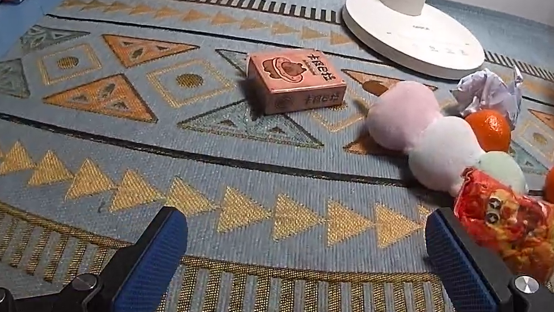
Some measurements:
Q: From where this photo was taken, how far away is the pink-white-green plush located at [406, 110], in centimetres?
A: 20.4 centimetres
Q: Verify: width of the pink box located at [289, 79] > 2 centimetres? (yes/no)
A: Yes
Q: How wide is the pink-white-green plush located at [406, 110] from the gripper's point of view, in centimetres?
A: 3.3 centimetres
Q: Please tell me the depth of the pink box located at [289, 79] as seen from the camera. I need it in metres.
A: 0.217 metres
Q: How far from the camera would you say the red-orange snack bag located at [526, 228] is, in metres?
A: 0.144 metres
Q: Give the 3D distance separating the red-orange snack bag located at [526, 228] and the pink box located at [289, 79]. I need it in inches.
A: 6.4 inches
